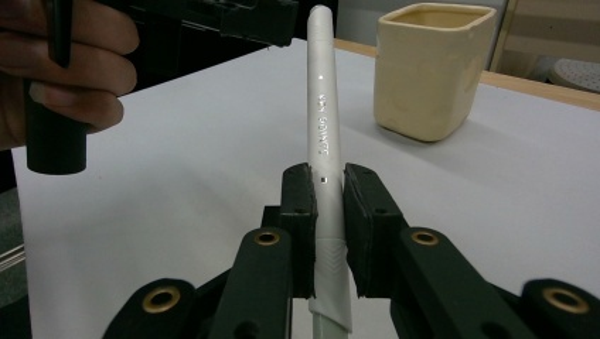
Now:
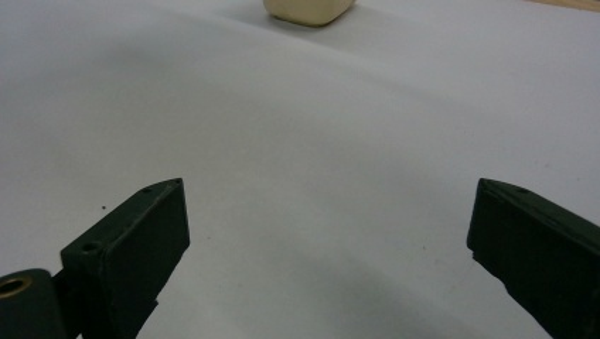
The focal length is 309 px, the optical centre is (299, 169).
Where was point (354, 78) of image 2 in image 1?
[472, 211]
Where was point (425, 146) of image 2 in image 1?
hidden
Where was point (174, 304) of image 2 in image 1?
out of view
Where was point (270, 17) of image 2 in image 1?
[380, 128]
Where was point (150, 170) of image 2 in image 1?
hidden
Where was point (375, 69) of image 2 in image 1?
[495, 203]
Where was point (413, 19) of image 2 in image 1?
[531, 141]
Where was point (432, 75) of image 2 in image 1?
[564, 219]
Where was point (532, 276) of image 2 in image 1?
on the gripper
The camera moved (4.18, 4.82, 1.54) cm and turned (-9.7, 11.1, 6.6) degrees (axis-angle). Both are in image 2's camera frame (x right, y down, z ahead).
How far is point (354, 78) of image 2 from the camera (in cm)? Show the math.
In image 1: (472, 211)
Lens distortion: small
With the camera's turn undone = (472, 211) rotated by (9.7, -11.1, -6.6) degrees = (400, 142)
Parallax in y = 142 - 78 = 64 px
Pixels from centre = 142 - 169 = -27 px
Depth = (focal length × move down - pixels from centre × move ahead) / parallax = (309 × 4.82 - (-27) × 1.54) / 64 = (1489.38 - (-41.58)) / 64 = 1530.96 / 64 = 23.9 cm
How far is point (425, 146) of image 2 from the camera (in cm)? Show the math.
In image 1: hidden, so can't triangulate
Depth by eye ≈ 18.6 cm
